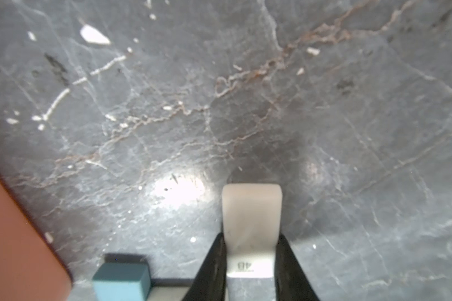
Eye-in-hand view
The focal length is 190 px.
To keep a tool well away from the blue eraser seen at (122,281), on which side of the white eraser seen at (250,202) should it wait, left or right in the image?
right
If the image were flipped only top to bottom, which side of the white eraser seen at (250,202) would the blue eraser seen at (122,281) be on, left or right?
left
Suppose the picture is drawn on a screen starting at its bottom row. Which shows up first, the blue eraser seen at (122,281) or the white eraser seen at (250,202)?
the blue eraser
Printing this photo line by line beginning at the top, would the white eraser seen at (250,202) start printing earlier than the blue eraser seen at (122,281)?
yes
